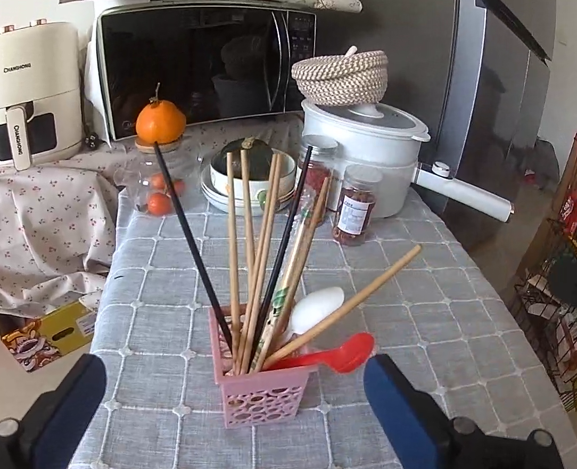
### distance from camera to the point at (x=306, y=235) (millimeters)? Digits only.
234

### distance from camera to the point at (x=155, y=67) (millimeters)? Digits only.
490

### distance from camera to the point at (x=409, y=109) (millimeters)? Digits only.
709

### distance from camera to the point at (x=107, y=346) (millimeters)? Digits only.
315

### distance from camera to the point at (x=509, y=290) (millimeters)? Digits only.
962

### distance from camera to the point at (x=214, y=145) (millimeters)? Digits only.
676

